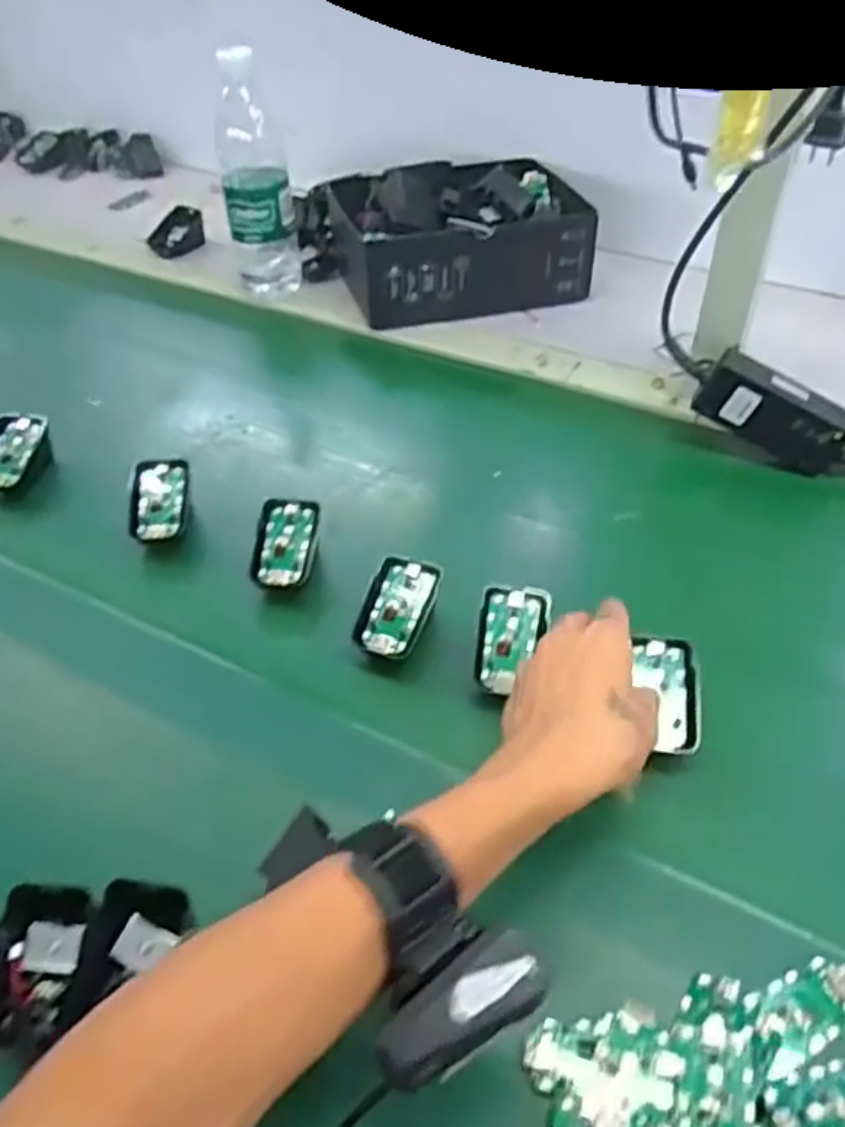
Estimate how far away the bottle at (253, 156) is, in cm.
81.7
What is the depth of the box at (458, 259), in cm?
86.5
